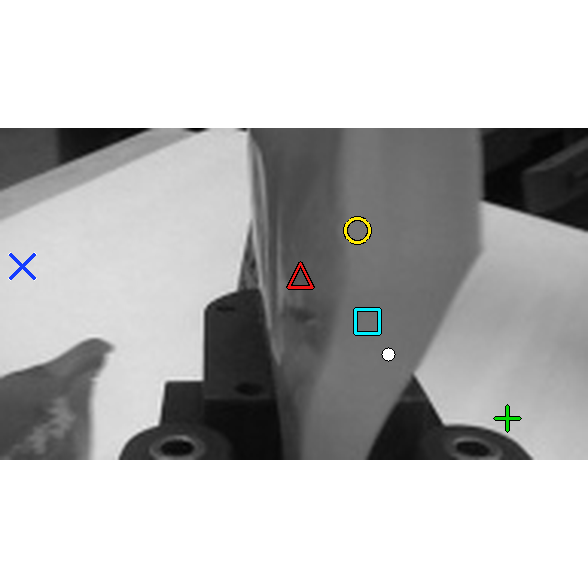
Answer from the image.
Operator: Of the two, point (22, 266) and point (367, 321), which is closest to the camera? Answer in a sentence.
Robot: Of point (22, 266) and point (367, 321), the shallower in depth is point (367, 321).
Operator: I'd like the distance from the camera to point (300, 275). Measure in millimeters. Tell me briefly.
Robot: The picture puts point (300, 275) at a depth of 77 millimetres.
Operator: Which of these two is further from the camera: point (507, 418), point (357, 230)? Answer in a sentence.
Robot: Comparing how far point (507, 418) and point (357, 230) are from the camera, the farther is point (507, 418).
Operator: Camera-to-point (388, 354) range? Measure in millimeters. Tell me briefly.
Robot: The camera's distance to point (388, 354) comes out to 68 millimetres.
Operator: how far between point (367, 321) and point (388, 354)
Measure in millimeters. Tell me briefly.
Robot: Between point (367, 321) and point (388, 354), the distance is 4 millimetres.
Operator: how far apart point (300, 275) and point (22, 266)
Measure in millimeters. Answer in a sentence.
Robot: Point (22, 266) lies at a distance from point (300, 275) of about 436 millimetres.
